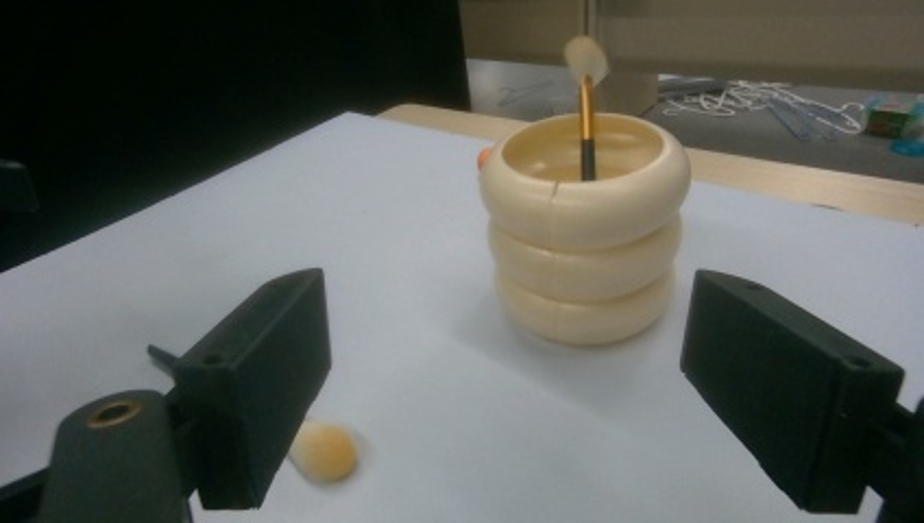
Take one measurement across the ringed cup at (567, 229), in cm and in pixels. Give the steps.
Actual span ≈ 9.5 cm
Edge pixels: (489, 229), (681, 229)
Span in pixels = 681 - 489 = 192 px
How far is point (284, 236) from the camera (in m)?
0.40
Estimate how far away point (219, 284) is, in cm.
36.2
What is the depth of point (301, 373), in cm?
8.4
